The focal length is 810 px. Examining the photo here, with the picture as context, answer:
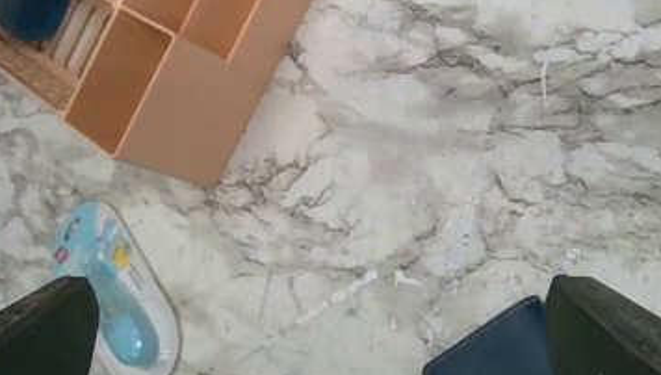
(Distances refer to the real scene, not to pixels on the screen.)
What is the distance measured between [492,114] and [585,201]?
7.5 cm

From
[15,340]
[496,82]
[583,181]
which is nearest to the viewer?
[15,340]

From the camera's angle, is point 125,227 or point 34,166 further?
point 34,166

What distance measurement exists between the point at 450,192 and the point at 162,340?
22.9 cm

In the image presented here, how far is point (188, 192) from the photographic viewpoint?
56.9 cm

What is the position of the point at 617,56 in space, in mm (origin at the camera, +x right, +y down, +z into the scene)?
(150, -68, 415)

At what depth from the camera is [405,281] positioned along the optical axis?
45.6 cm

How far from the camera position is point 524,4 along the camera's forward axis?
45.2 cm

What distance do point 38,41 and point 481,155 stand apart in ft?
1.376

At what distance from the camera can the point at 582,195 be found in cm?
41.0

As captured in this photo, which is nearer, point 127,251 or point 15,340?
point 15,340

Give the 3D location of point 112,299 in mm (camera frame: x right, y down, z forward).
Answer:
(-153, 79, 571)

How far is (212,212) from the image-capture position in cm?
55.1

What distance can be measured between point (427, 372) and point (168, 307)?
0.210 m

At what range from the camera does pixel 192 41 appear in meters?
0.514

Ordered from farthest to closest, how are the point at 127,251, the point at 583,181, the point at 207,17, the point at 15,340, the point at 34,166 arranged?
1. the point at 34,166
2. the point at 127,251
3. the point at 207,17
4. the point at 583,181
5. the point at 15,340

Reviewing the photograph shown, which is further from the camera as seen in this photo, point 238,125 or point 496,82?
point 238,125

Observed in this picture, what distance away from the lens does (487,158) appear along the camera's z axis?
0.445 metres

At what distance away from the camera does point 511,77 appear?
44.7 cm

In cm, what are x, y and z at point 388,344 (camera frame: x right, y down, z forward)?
(3.3, 8.9, 45.4)

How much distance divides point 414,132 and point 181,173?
15.7 cm

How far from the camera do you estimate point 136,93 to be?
542 millimetres

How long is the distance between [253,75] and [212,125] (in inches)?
1.69
